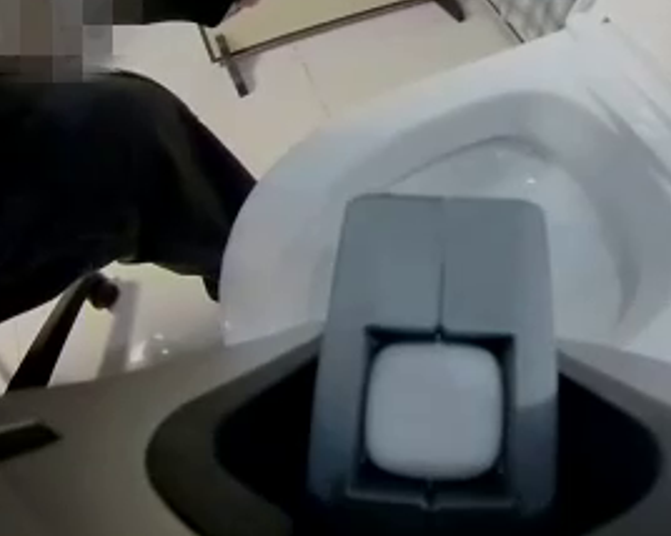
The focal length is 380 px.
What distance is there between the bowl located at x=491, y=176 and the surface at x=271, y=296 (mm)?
Just about 328 mm.
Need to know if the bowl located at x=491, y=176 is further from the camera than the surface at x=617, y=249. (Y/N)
Y
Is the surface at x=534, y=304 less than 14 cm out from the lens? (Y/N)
Y
